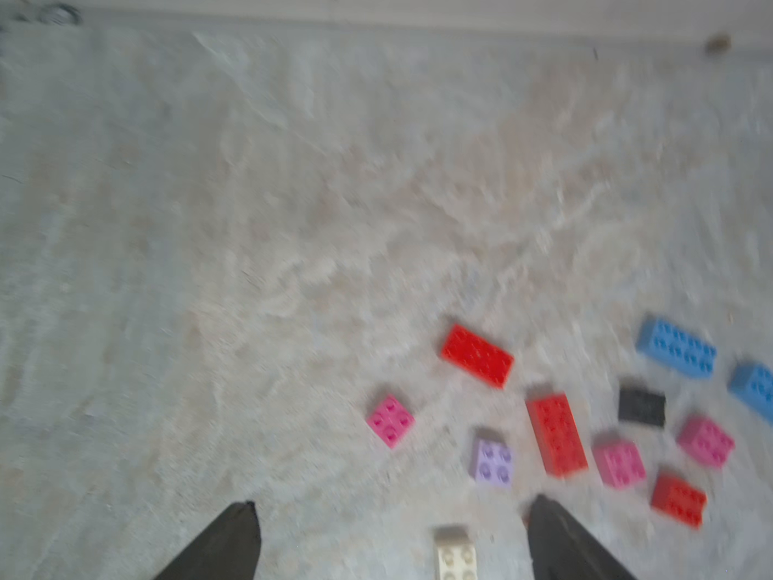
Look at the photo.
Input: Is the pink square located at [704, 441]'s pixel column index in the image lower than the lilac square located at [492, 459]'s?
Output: no
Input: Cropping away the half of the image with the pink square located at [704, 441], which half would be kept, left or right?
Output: left
